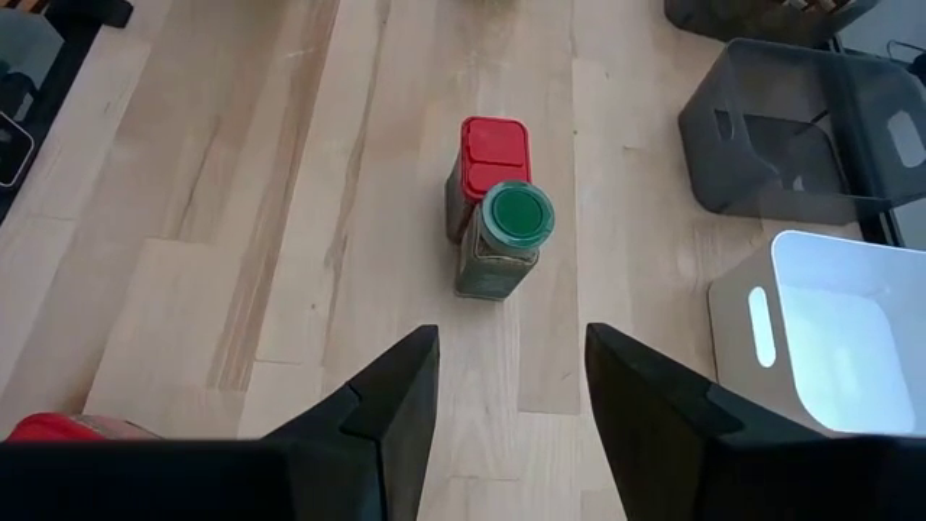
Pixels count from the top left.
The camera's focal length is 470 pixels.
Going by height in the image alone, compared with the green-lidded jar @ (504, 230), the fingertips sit lower.
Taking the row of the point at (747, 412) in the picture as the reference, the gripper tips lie above it.
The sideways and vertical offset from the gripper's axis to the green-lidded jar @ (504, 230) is 1.1 centimetres to the right and 2.2 centimetres down.
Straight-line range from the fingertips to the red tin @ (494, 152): 22.9 centimetres.
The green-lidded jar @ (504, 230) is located 16.6 centimetres from the end effector's fingertips.
